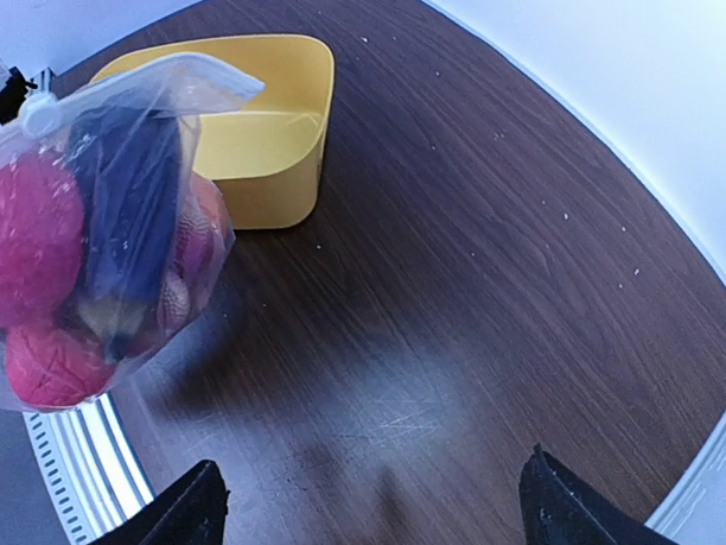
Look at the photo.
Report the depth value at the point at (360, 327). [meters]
0.38 m
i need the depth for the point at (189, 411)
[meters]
0.35 m
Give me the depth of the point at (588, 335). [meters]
0.38 m
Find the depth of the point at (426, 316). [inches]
15 in
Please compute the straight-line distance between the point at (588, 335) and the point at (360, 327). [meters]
0.24 m
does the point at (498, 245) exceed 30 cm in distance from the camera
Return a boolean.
true
